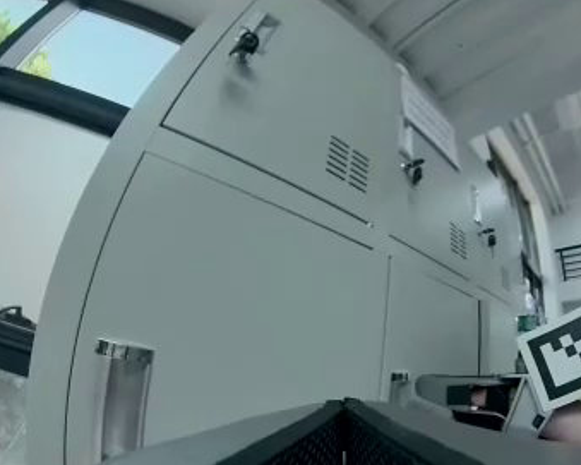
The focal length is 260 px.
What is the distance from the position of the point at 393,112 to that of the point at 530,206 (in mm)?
6092

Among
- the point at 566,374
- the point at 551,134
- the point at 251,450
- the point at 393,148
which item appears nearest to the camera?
the point at 251,450

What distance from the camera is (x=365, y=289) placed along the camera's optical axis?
0.285m

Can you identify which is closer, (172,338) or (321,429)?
(321,429)

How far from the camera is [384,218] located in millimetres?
338

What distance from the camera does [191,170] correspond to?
0.227 meters

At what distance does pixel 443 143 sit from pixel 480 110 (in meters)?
1.220

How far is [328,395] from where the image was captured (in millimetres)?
221

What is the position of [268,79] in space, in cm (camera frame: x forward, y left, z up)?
(30.6, 3.1, 18.8)

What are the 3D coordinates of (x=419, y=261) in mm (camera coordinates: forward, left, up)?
(353, -190, -40)

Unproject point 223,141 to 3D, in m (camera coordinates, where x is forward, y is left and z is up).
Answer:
(0.252, 0.065, 0.089)

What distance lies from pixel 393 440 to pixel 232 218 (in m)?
0.206

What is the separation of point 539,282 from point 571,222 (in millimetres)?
1922

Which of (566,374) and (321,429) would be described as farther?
(566,374)

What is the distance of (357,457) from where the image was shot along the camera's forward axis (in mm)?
75

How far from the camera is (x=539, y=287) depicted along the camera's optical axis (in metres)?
3.400

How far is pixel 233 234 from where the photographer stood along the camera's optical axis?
0.229 metres

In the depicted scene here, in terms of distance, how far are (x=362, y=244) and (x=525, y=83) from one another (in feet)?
5.403

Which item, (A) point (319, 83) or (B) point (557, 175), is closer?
(A) point (319, 83)

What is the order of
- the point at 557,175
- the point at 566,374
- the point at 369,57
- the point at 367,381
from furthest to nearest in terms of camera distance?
the point at 557,175 > the point at 369,57 > the point at 367,381 > the point at 566,374

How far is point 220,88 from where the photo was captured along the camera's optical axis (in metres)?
0.269

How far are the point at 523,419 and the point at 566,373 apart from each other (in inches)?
1.97

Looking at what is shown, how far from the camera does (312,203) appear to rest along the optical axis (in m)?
0.283
